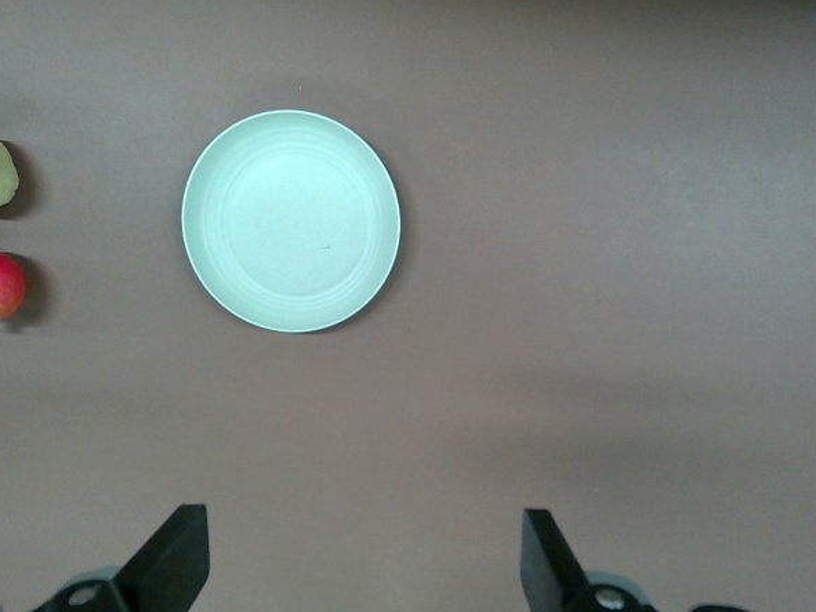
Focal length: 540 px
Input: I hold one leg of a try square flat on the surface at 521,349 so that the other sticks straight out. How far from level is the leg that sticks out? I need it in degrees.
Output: 90°
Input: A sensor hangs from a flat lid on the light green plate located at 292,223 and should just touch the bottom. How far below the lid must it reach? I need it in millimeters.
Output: 17mm
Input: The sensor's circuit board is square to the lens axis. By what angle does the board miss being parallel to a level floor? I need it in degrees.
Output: 6°
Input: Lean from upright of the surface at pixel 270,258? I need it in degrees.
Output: 89°
